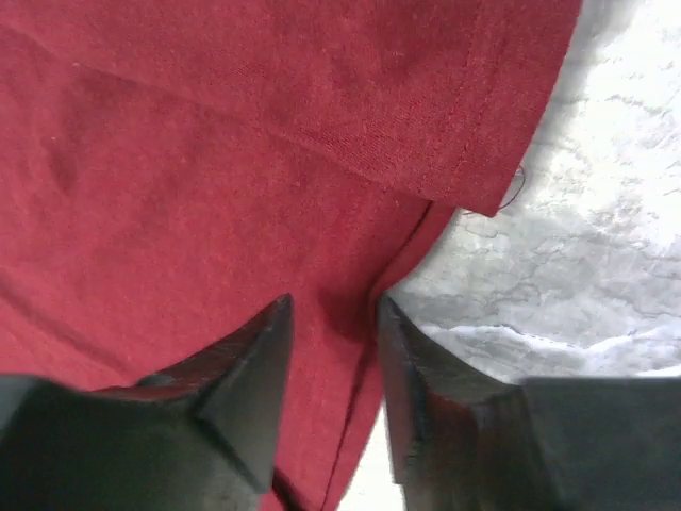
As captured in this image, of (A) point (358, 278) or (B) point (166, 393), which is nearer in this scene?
(B) point (166, 393)

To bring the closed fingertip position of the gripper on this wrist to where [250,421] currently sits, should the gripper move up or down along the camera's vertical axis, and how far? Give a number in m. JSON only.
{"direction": "down", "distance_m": 0.017}

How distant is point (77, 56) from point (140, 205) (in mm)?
58

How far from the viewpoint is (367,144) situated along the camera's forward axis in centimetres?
11.5

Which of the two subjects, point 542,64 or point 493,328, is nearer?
point 542,64

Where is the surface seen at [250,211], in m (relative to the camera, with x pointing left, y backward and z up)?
(0.035, -0.151, 0.015)

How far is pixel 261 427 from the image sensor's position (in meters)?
0.099

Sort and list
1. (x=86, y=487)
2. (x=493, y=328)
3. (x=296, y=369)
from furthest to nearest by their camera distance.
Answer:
1. (x=296, y=369)
2. (x=493, y=328)
3. (x=86, y=487)

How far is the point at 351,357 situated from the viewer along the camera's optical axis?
164mm

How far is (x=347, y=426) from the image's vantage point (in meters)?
0.184

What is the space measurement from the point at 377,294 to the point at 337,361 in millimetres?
40

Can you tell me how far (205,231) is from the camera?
166 mm

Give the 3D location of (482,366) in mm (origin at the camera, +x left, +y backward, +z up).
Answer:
(-46, -144, -39)

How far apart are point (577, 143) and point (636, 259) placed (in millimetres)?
35

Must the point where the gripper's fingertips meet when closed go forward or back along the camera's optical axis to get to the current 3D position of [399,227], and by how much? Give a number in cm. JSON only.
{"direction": "back", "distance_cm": 2.1}

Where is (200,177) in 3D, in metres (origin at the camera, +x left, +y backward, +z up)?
(0.055, -0.154, 0.028)

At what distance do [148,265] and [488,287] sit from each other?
5.92 inches

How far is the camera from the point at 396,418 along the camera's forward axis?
93mm

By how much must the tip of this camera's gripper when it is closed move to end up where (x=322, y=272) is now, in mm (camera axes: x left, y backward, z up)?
(4, 0, 12)

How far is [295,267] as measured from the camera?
0.506 ft

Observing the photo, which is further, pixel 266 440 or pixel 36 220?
pixel 36 220

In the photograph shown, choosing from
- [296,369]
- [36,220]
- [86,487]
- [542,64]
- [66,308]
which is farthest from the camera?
[66,308]

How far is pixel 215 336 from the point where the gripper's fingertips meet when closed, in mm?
78

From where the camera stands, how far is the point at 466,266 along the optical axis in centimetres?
13.1

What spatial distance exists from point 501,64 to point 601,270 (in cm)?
6.3

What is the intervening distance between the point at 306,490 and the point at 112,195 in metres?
0.173

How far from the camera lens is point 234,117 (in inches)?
5.30
